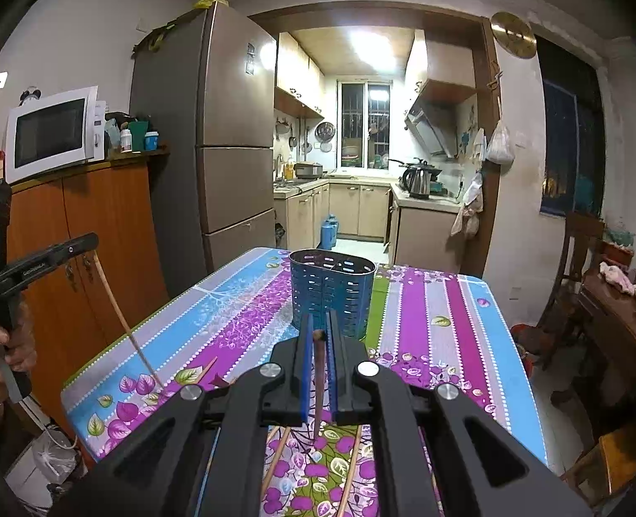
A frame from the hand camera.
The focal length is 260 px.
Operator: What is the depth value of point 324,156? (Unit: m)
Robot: Around 3.434 meters.
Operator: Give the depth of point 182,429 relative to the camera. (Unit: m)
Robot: Depth: 0.051 meters.
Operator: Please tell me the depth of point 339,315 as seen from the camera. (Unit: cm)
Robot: 43.1 centimeters or so.
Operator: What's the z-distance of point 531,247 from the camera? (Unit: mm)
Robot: The camera is 1239 millimeters from point 531,247.
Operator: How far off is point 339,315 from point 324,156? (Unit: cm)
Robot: Just about 338.0 centimeters.
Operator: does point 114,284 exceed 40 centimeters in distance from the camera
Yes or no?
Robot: Yes
